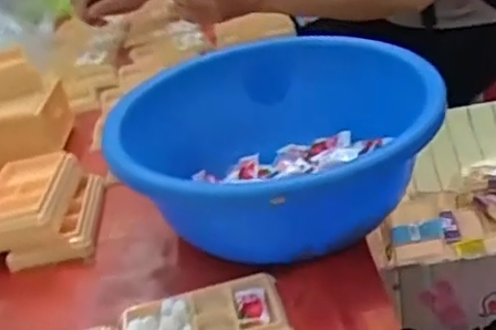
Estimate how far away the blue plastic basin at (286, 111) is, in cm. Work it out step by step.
Opposite edges: (109, 169), (446, 102)
True size ~ 34.5 cm
Apparent size = sqrt((446 - 109)**2 + (169 - 102)**2) = 344 px
Focal length ~ 650 px
Depth = focal length * true size / apparent size = 650 * 34.5 / 344 = 65.2 cm
